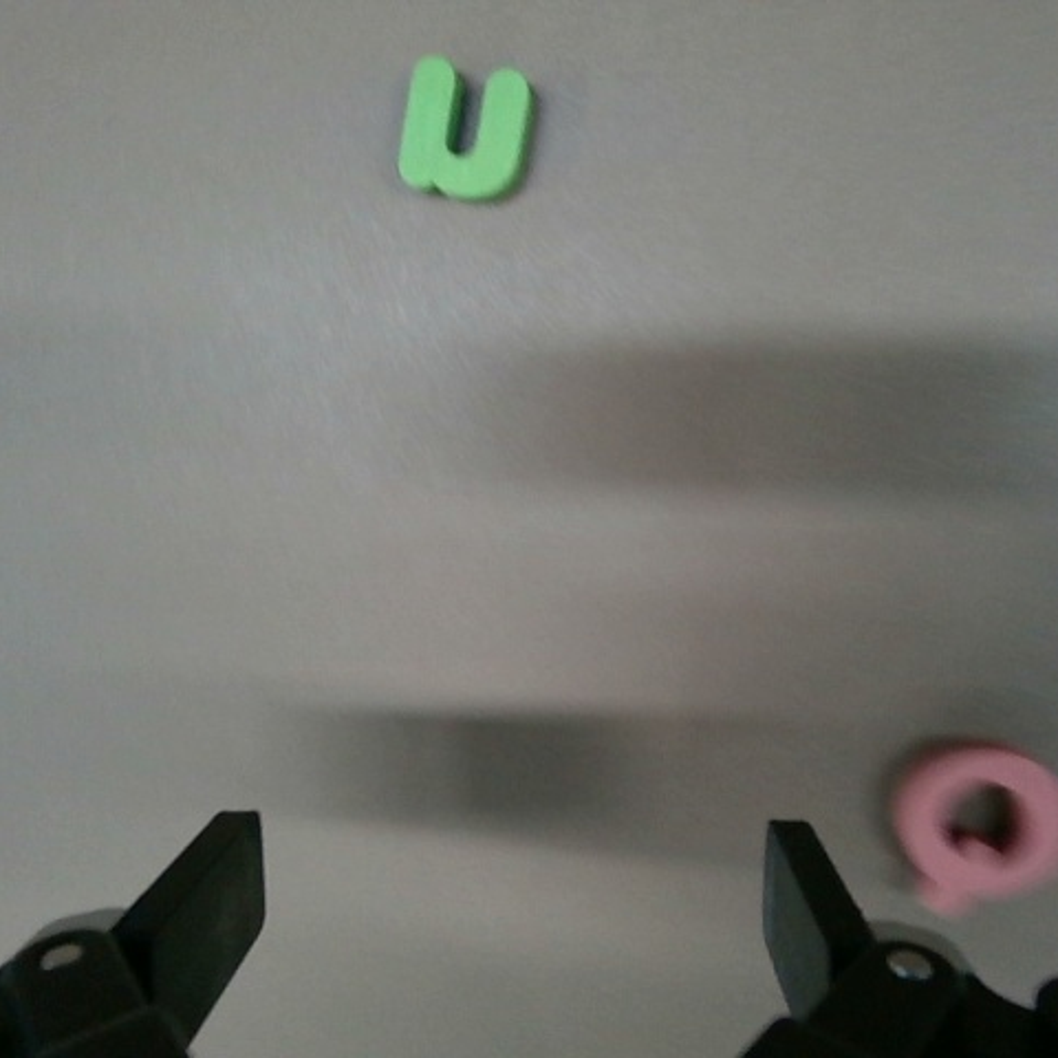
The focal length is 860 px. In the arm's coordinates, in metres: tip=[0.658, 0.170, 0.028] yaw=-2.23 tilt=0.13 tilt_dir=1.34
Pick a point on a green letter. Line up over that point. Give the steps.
Green letter: at (481, 175)
Where the gripper would land: (541, 789)
Gap right in the image: about -0.006 m
Gap up in the image: about 0.132 m
Image right, in the arm's axes = (cos(yaw), sin(yaw)) = (cos(-2.23), sin(-2.23)) = (-0.612, -0.790)
Image up, in the arm's axes = (-sin(yaw), cos(yaw)) = (0.790, -0.612)
Move = gap right * image right + gap up * image up = -0.006 * (-0.612, -0.790) + 0.132 * (0.790, -0.612) = (0.108, -0.076) m
Target = tip + move = (0.658, 0.170) + (0.108, -0.076) = (0.766, 0.094) m
Length of the move = sqrt(0.108^2 + (-0.076)^2) = 0.132 m
Lined up before moving (within 0.02 m)? 0.132 >= 0.02, so no
